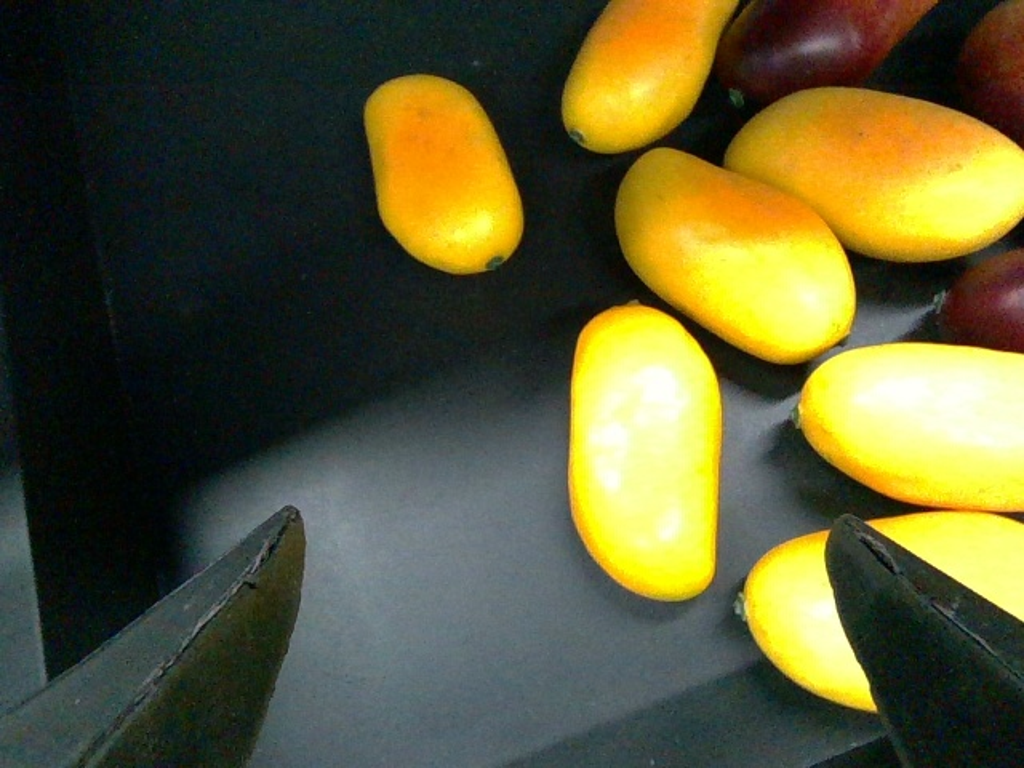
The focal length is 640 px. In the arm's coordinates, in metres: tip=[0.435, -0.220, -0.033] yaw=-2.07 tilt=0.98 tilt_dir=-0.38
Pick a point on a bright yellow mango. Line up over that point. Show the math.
Bright yellow mango: at (644, 452)
Spot straight below the gripper: (606, 633)
Offset right in the picture ~ 0.019 m
Offset up in the picture ~ 0.058 m
Picture right, in the arm's axes = (cos(yaw), sin(yaw)) = (cos(-2.07), sin(-2.07)) = (-0.479, -0.878)
Picture up, in the arm's axes = (-sin(yaw), cos(yaw)) = (0.878, -0.479)
Move = offset right * picture right + offset up * picture up = 0.019 * (-0.479, -0.878) + 0.058 * (0.878, -0.479) = (0.042, -0.044) m
Goal = tip + move = (0.435, -0.220) + (0.042, -0.044) = (0.477, -0.264) m
Length of the move = sqrt(0.042**2 + (-0.044)**2) = 0.061 m
Lined up to begin with (within 0.02 m)? 0.061 >= 0.02, so no
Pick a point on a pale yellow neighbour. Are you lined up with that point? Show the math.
Pale yellow neighbour: at (922, 418)
Spot straight below the gripper: (606, 633)
Offset right in the picture ~ 0.116 m
Offset up in the picture ~ 0.065 m
Picture right, in the arm's axes = (cos(yaw), sin(yaw)) = (cos(-2.07), sin(-2.07)) = (-0.479, -0.878)
Picture up, in the arm's axes = (-sin(yaw), cos(yaw)) = (0.878, -0.479)
Move = offset right * picture right + offset up * picture up = 0.116 * (-0.479, -0.878) + 0.065 * (0.878, -0.479) = (0.002, -0.133) m
Goal = tip + move = (0.435, -0.220) + (0.002, -0.133) = (0.437, -0.353) m
Length of the move = sqrt(0.002**2 + (-0.133)**2) = 0.133 m
Lined up (within 0.02 m)? 0.133 >= 0.02, so no
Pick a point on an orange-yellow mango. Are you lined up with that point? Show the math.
Orange-yellow mango: at (733, 247)
Spot straight below the gripper: (606, 633)
Offset right in the picture ~ 0.061 m
Offset up in the picture ~ 0.140 m
Picture right, in the arm's axes = (cos(yaw), sin(yaw)) = (cos(-2.07), sin(-2.07)) = (-0.479, -0.878)
Picture up, in the arm's axes = (-sin(yaw), cos(yaw)) = (0.878, -0.479)
Move = offset right * picture right + offset up * picture up = 0.061 * (-0.479, -0.878) + 0.140 * (0.878, -0.479) = (0.094, -0.121) m
Goal = tip + move = (0.435, -0.220) + (0.094, -0.121) = (0.529, -0.341) m
Length of the move = sqrt(0.094**2 + (-0.121)**2) = 0.153 m
Lined up (within 0.02 m)? 0.153 >= 0.02, so no
